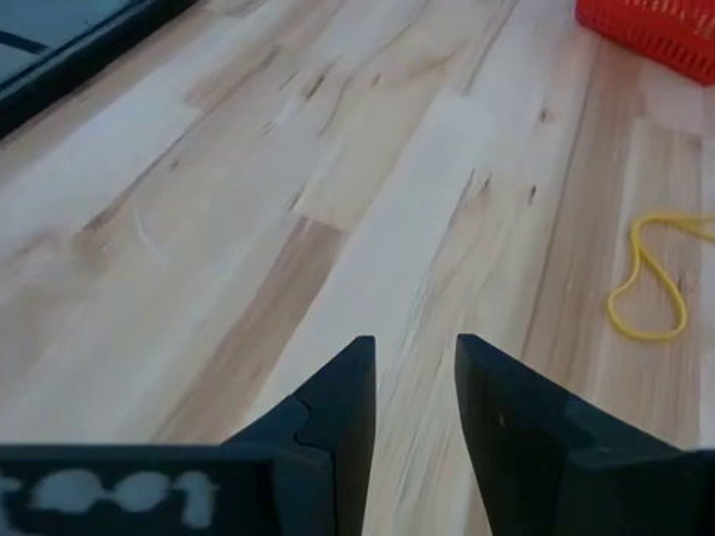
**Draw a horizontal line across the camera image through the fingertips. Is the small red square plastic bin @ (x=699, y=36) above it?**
Yes.

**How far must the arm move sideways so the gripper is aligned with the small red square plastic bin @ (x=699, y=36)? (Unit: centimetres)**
That's 21.6cm right.

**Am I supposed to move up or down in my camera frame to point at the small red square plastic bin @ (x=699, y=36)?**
Looks like up.

